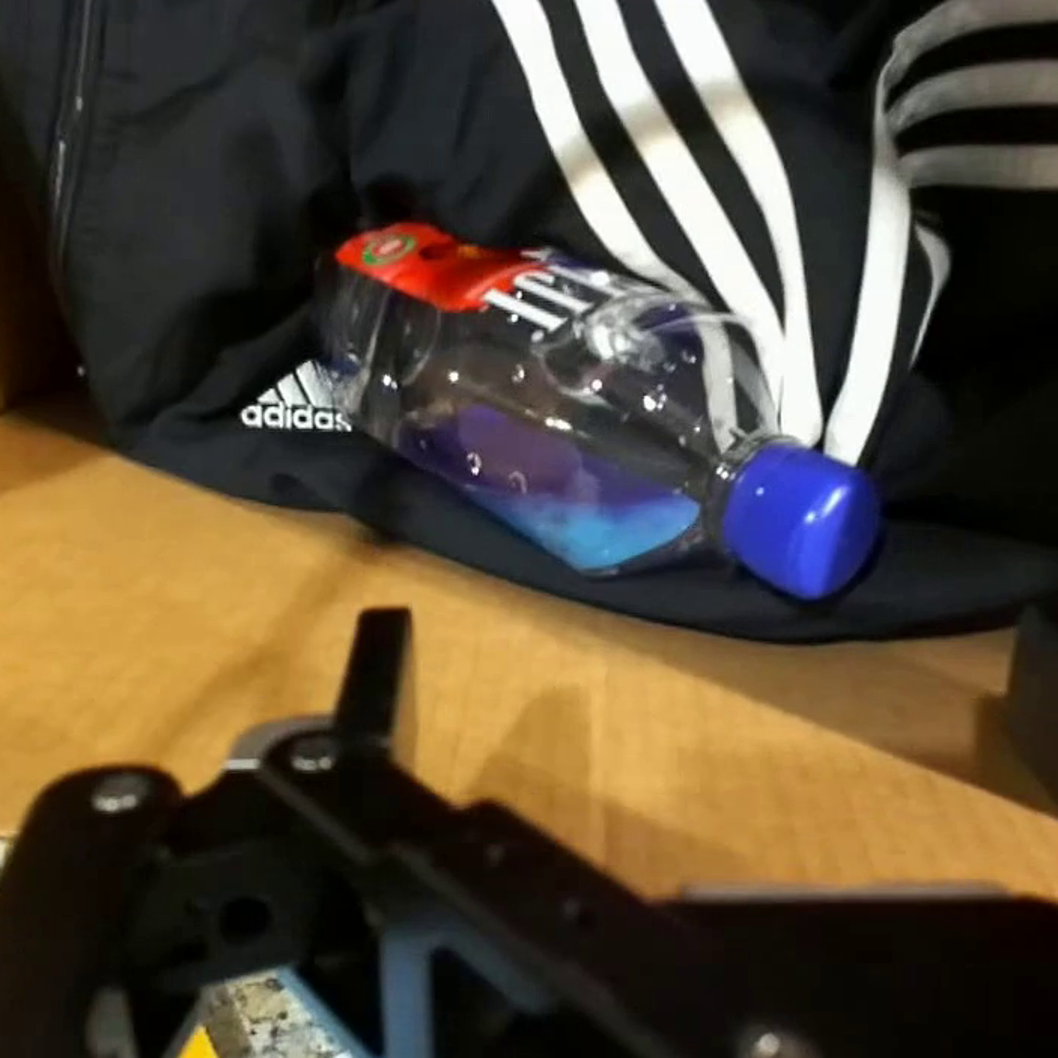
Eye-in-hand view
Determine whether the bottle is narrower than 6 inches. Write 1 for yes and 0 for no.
1

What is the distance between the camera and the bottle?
10 inches

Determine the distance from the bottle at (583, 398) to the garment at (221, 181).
4 inches

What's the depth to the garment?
11 inches

